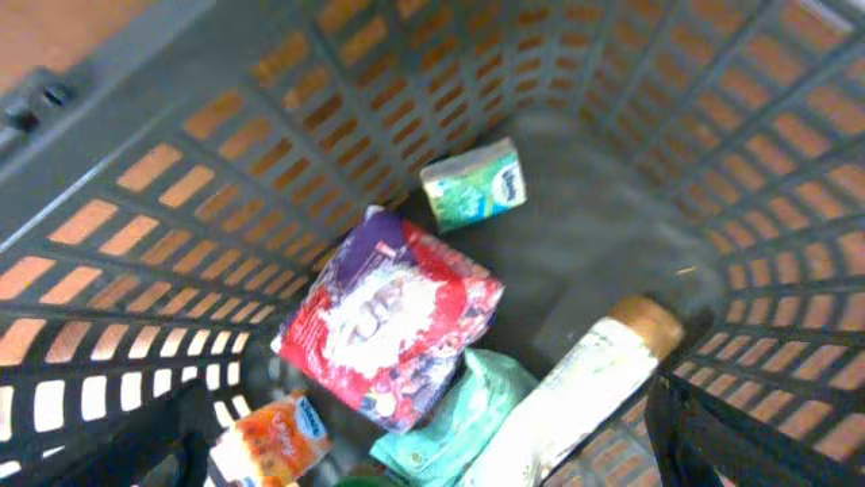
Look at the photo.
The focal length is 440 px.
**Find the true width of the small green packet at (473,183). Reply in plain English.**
roughly 0.053m

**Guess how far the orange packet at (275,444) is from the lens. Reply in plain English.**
0.301m from the camera.

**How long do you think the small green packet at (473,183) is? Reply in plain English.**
0.075m.

